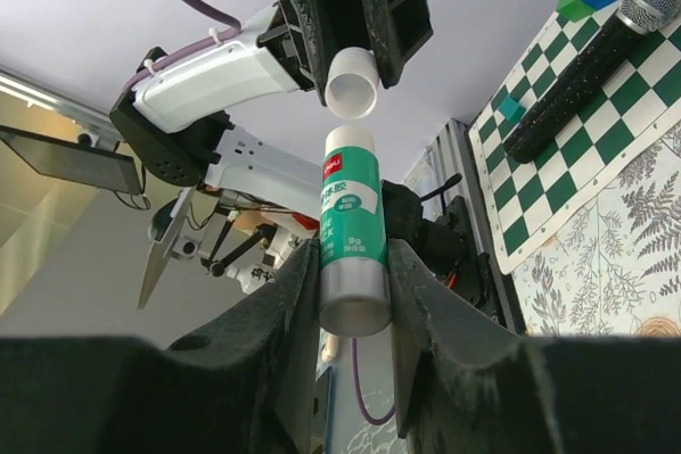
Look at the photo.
Input: What's the range from the camera to the cap located at column 353, row 82, in cm?
Output: 18.0
Input: What's the minimum gripper opening that fits around the green-and-white glue stick located at column 350, row 214, in cm?
Output: 1.9
Input: How much distance separates the camera from the green-and-white glue stick located at column 350, row 214, in cm?
Output: 14.1
Input: How far is the green-and-white glue stick located at column 350, row 214 from the cap located at column 353, row 82, in cm?
Output: 6.1
